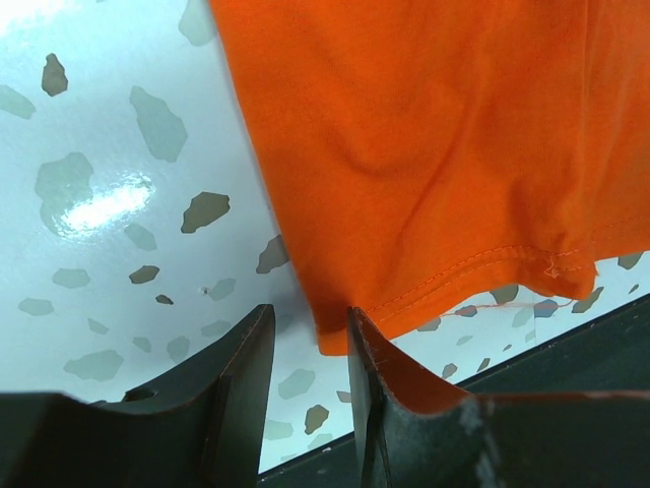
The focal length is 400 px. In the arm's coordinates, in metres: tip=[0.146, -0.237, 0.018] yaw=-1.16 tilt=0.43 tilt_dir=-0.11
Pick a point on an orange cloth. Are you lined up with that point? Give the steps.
Orange cloth: pixel (452, 149)
Where the gripper would land: (306, 303)
Error right in the image ≈ 0.053 m
Error up in the image ≈ 0.057 m
Image right, in the arm's axes = (cos(yaw), sin(yaw)) = (cos(-1.16), sin(-1.16)) = (0.399, -0.917)
Image up, in the arm's axes = (-sin(yaw), cos(yaw)) = (0.917, 0.399)
Move = error right * image right + error up * image up = 0.053 * (0.399, -0.917) + 0.057 * (0.917, 0.399) = (0.073, -0.026) m
Goal = tip + move = (0.146, -0.237) + (0.073, -0.026) = (0.219, -0.263) m
Distance to move = sqrt(0.073^2 + (-0.026)^2) = 0.077 m
Lined up (within 0.02 m)? 0.077 >= 0.02, so no
